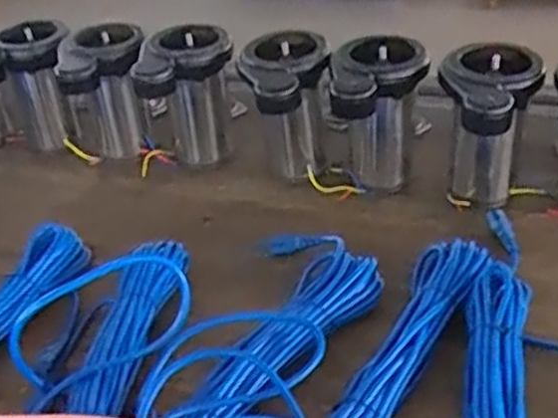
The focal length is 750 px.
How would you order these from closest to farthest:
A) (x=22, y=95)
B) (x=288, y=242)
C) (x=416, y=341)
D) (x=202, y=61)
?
(x=416, y=341) < (x=288, y=242) < (x=202, y=61) < (x=22, y=95)

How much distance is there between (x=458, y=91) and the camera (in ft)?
2.829

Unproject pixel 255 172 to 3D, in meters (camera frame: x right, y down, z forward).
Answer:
(-0.034, -0.052, 1.080)

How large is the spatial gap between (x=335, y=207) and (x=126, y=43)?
37.7cm

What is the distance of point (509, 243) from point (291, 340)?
1.039ft

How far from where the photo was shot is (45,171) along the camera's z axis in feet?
3.911

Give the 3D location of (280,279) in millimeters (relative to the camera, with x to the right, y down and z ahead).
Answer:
(2, 85, 912)

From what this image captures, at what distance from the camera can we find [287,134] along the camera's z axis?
101.7cm

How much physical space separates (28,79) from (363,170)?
51.9cm

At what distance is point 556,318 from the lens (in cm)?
81.3

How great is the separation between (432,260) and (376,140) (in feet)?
0.723

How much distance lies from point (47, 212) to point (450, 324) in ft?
1.951

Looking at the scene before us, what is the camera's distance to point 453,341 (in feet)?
2.473

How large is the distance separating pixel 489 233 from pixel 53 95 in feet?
2.219

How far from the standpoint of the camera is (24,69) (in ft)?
3.649

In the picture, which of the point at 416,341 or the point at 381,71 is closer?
the point at 416,341

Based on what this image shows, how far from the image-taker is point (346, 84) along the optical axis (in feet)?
2.923

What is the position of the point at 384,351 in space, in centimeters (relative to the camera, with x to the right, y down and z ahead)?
(10.4, 14.1, 73.7)

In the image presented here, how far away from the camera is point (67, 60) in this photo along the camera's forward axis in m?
1.111

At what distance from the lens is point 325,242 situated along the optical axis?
893 millimetres

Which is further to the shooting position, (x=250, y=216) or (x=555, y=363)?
(x=250, y=216)

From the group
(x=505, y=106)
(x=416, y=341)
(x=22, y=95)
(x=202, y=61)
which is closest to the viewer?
(x=416, y=341)
